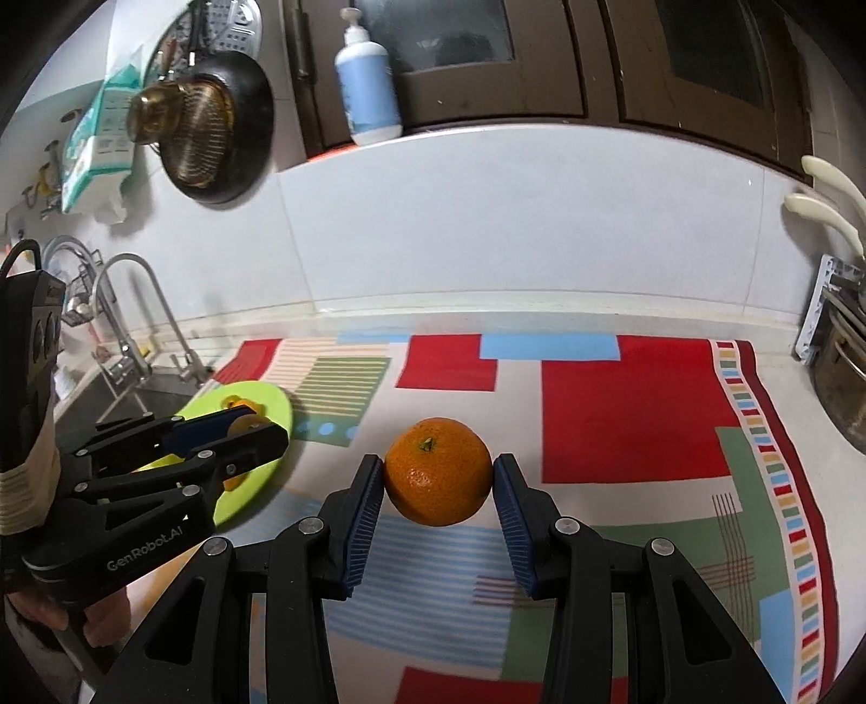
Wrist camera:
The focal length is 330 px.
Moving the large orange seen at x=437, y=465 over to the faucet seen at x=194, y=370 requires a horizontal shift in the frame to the left.
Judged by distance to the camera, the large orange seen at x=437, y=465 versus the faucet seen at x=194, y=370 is closer.
